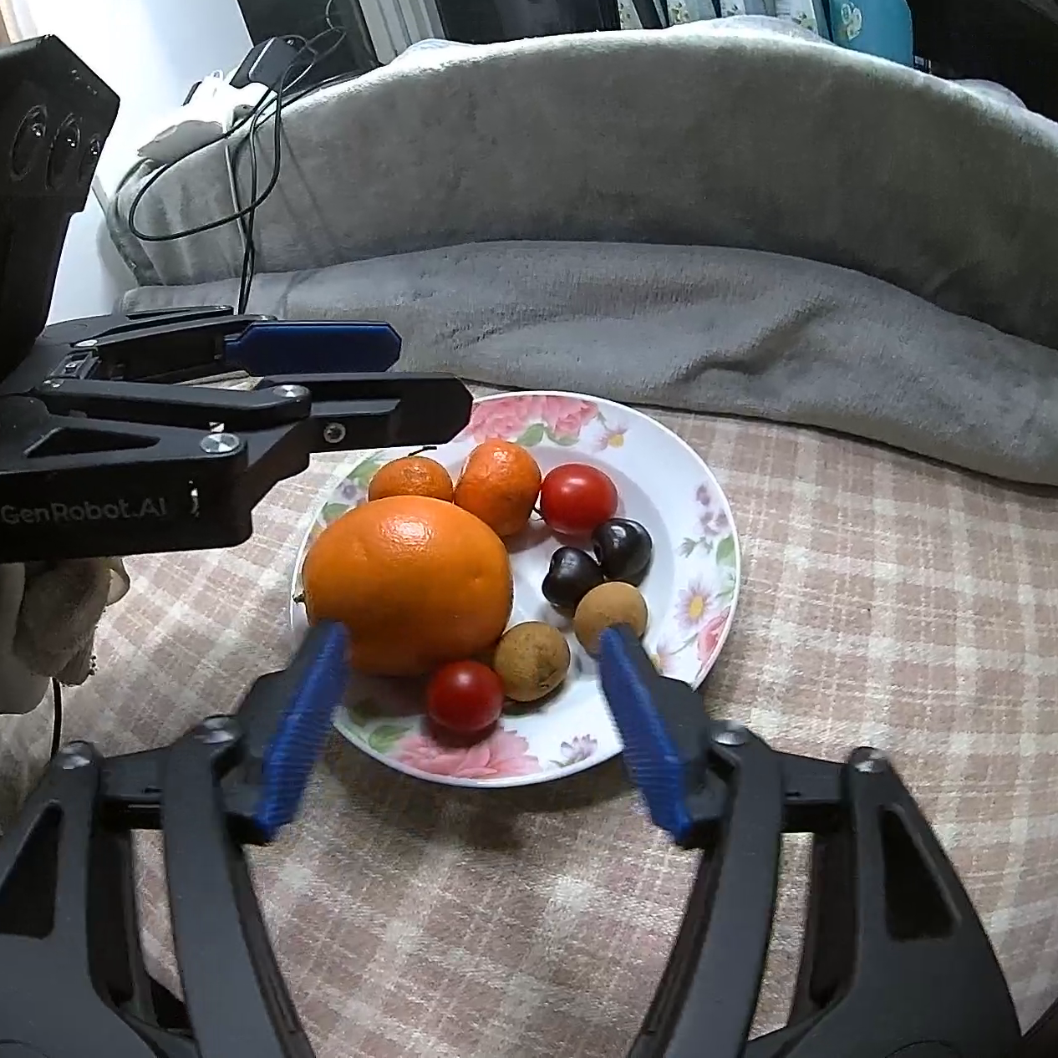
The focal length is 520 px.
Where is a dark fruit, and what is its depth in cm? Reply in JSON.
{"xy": [623, 550], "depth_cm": 19.0}
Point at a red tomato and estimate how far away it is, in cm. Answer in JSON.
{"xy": [577, 497], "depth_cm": 20.5}
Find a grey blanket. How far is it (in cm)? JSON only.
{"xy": [689, 328], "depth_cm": 24.4}
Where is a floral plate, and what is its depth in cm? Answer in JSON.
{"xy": [670, 490], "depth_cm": 20.2}
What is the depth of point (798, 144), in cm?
16.8
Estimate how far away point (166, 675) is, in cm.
22.6
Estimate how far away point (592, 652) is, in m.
0.178
